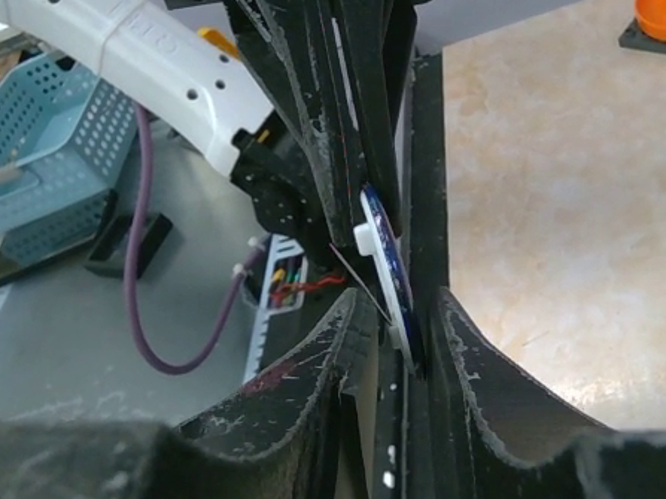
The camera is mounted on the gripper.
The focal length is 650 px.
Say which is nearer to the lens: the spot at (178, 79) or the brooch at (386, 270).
The brooch at (386, 270).
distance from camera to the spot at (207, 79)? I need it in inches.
16.9 inches.
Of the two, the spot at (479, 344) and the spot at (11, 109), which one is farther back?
The spot at (11, 109).
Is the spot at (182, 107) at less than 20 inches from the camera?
Yep.
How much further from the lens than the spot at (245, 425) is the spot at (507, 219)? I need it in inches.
16.4 inches.
